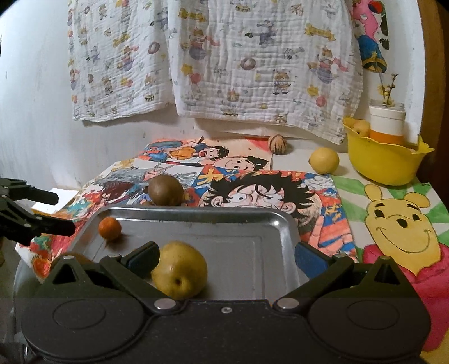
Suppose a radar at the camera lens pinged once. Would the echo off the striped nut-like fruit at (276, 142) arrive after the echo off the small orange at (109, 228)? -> yes
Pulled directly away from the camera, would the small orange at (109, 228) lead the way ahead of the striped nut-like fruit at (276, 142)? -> no
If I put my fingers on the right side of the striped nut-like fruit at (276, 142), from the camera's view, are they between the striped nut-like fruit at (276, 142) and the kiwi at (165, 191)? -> no
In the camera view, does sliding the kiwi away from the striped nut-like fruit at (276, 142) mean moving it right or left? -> left
